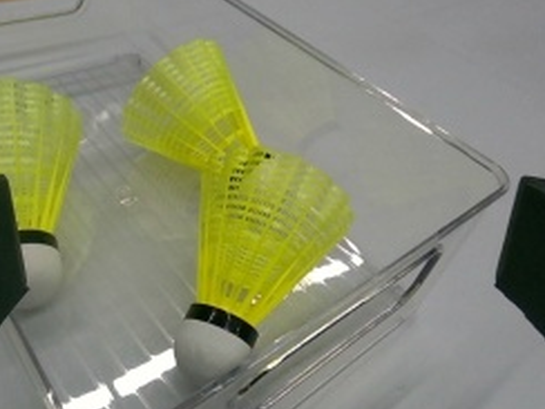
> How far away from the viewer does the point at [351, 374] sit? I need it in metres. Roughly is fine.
Roughly 0.19 m.
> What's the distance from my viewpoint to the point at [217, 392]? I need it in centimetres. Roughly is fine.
Roughly 10 cm.
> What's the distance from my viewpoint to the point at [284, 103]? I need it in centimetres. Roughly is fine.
Roughly 24 cm.
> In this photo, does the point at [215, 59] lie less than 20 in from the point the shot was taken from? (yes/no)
Yes.
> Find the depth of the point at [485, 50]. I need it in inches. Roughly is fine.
Roughly 18 in.
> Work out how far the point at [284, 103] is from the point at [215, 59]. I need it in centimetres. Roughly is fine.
Roughly 4 cm.
